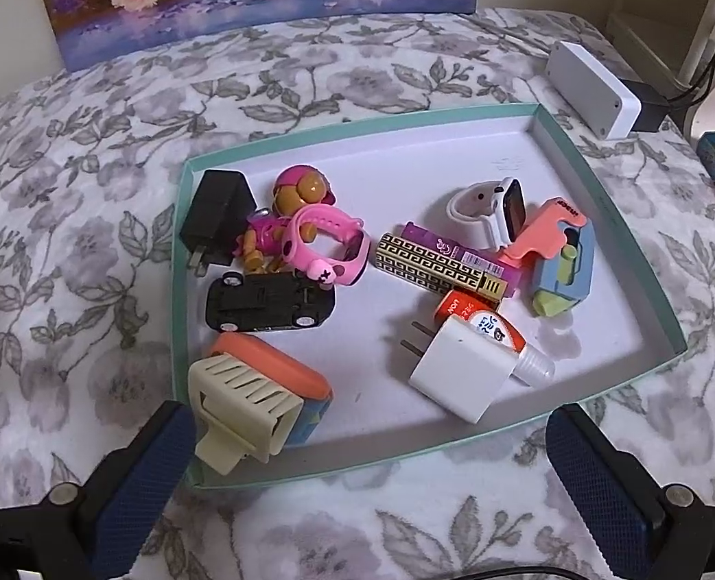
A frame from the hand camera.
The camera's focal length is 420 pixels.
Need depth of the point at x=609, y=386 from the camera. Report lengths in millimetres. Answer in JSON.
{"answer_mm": 216}
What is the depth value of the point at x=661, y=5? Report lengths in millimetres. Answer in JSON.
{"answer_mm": 429}
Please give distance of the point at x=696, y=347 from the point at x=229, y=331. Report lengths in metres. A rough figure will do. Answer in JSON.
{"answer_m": 0.31}
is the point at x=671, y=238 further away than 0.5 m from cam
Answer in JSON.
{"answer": false}
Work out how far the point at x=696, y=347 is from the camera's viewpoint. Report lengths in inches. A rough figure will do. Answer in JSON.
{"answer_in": 9}
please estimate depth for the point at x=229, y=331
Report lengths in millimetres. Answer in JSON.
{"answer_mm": 225}
